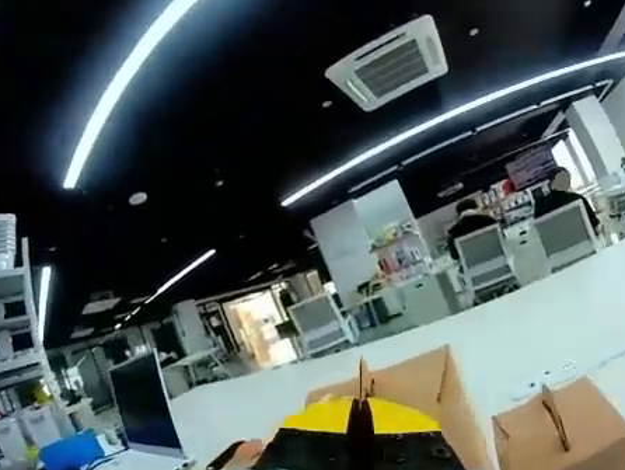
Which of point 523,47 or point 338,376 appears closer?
point 338,376

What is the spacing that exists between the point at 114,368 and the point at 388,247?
3.703 m

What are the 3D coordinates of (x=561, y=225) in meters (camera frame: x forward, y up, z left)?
(1.508, 0.112, -1.693)

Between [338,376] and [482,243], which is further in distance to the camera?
[482,243]

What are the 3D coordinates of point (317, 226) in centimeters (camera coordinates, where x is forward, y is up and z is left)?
(521.8, 14.9, -8.5)

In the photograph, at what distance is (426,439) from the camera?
68mm

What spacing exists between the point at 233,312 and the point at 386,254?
278.8 centimetres

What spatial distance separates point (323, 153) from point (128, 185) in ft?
7.609

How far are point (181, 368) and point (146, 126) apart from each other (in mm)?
4138

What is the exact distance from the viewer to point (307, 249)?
5164 mm

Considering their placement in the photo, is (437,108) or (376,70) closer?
(376,70)

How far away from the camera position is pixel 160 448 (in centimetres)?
49.6

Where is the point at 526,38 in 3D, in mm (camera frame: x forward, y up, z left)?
(1944, 2139, -2055)

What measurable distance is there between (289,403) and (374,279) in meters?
3.229

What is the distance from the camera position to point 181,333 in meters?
4.739

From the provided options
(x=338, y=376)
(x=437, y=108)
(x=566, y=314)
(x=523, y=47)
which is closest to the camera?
(x=566, y=314)

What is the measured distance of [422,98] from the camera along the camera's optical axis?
9.704 feet

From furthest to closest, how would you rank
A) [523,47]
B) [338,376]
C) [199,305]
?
[199,305] → [523,47] → [338,376]

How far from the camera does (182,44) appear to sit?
150.8 cm

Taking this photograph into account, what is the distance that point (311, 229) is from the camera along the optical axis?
17.435 feet

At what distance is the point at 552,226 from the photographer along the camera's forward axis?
1557 mm

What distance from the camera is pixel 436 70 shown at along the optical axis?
7.348 ft

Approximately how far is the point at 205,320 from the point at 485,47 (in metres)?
5.584
